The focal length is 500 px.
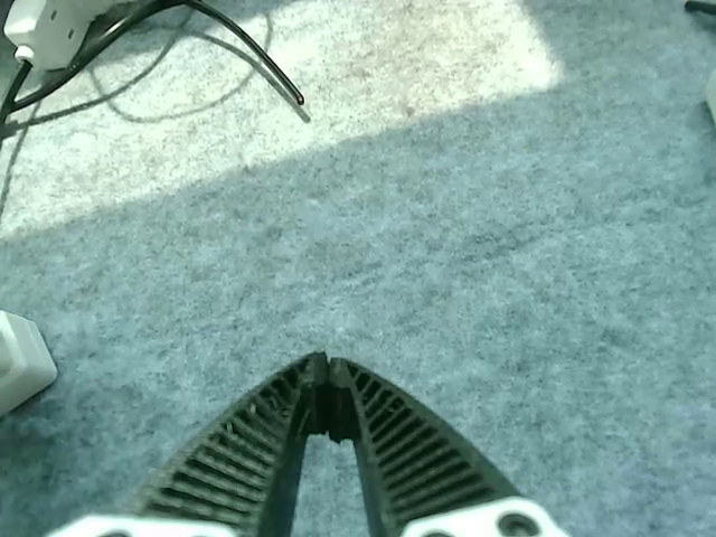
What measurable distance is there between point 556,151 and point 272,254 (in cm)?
12.0

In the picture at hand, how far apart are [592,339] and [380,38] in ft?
0.554

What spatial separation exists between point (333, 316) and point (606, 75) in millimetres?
153

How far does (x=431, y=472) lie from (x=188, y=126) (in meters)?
0.205

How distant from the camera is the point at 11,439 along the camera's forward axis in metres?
0.183

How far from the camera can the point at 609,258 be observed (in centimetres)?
17.9

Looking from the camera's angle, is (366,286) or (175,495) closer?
(175,495)

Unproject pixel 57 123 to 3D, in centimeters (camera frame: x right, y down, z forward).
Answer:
(-15.7, -7.3, 25.1)

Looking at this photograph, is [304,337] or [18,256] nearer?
[304,337]

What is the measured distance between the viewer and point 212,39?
0.261 metres

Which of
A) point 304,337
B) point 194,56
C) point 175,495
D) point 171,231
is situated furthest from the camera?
point 194,56

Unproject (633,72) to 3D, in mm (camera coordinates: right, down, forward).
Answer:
(110, -83, 212)

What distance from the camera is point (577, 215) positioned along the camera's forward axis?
188mm

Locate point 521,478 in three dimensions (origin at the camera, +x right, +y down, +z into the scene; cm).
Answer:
(4.5, 6.3, 15.3)

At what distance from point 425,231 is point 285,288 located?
0.058 metres

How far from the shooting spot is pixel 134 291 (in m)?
0.202

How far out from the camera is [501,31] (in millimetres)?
233

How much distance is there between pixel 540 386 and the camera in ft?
0.537

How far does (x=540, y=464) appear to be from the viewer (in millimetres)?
154

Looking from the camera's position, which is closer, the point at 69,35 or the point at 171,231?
the point at 171,231

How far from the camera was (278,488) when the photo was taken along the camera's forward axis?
0.289ft

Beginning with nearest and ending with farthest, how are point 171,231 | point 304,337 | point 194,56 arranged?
point 304,337 → point 171,231 → point 194,56

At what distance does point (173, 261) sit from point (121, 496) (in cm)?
8.7
